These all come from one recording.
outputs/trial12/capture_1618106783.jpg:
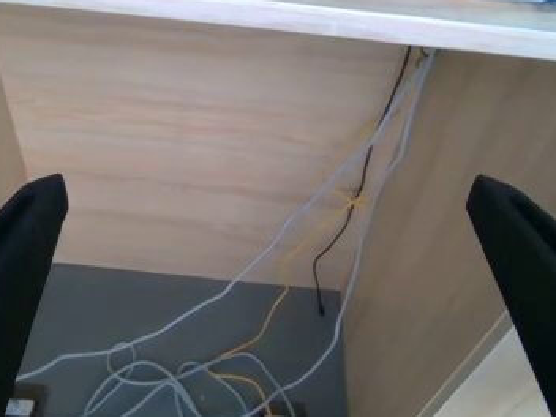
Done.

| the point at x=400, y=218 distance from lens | 96.3 centimetres |
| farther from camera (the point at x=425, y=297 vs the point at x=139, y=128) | the point at x=139, y=128 |
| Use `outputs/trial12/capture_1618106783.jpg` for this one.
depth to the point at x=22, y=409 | 107.3 centimetres |
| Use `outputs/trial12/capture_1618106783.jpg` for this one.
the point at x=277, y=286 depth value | 133.8 centimetres |
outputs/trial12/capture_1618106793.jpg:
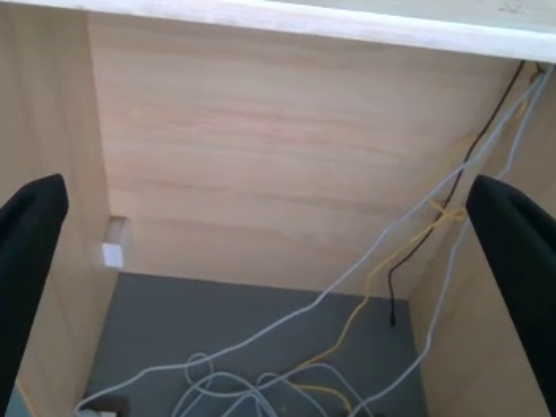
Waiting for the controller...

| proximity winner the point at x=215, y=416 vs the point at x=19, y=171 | the point at x=19, y=171 |
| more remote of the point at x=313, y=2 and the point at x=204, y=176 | the point at x=204, y=176 |
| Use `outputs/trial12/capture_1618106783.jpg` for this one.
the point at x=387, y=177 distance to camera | 105.4 centimetres |
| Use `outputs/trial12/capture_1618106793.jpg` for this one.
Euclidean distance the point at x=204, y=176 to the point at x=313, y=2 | 78.8 centimetres |
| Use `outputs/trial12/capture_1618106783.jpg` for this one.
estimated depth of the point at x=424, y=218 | 85.5 centimetres |
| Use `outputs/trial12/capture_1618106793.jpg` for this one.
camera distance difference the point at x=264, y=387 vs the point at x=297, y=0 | 84.6 centimetres |
